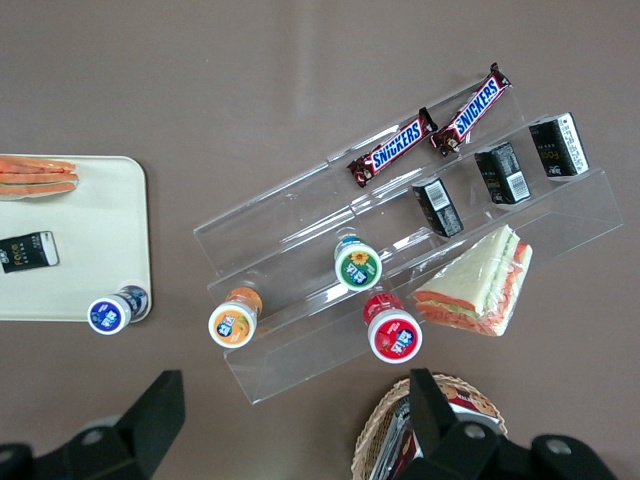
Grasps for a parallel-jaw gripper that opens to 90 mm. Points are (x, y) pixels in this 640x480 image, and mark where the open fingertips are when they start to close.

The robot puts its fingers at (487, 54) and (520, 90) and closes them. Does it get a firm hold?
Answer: No

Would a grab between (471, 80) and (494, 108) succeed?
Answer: Yes

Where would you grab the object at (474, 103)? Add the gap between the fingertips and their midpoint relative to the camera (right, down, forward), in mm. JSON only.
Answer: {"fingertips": [[453, 102], [479, 125]], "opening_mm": 51, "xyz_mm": [213, -190, 575]}

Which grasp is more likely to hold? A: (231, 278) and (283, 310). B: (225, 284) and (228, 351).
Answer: B

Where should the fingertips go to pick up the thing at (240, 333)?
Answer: [[211, 302], [262, 333]]

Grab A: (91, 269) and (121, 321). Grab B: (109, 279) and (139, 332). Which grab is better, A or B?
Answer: B

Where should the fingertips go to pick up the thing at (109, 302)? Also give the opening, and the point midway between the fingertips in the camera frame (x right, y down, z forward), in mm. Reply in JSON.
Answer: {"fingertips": [[103, 288], [131, 329]], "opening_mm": 74, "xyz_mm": [-309, 103, 572]}

